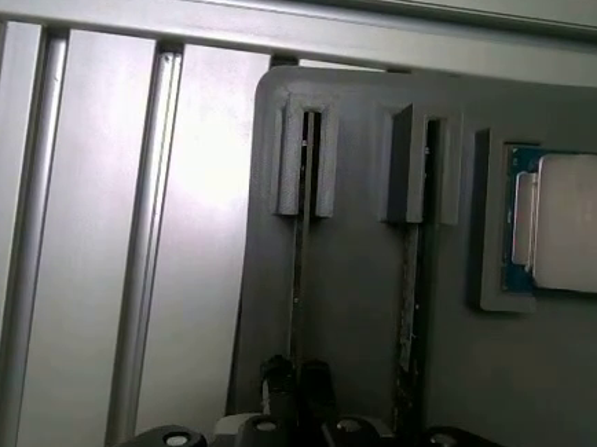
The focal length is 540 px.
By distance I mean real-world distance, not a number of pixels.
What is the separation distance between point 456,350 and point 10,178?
0.16m

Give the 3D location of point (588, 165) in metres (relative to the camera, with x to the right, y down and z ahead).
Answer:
(0.091, -0.018, 0.179)

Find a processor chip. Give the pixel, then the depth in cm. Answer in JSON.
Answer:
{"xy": [592, 224], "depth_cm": 17.9}

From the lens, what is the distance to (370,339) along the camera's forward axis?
0.601ft

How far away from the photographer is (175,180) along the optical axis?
184 millimetres

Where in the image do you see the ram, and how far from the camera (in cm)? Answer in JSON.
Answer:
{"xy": [299, 252], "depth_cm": 17.9}

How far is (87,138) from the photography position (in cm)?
18.1

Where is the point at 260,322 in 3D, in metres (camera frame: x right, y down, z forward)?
(-0.013, 0.033, 0.182)

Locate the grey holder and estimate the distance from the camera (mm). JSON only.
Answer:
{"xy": [361, 157], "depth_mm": 183}

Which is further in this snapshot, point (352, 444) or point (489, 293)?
point (489, 293)

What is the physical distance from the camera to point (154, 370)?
0.599ft

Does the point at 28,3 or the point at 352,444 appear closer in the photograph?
the point at 352,444

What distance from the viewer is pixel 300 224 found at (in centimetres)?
18.0

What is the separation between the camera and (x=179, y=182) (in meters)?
0.18

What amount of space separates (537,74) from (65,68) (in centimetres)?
16.7

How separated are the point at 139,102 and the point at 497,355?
0.488 ft

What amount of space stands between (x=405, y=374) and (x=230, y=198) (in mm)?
83

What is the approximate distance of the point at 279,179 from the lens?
183 millimetres

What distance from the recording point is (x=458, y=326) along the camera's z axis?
0.19 meters
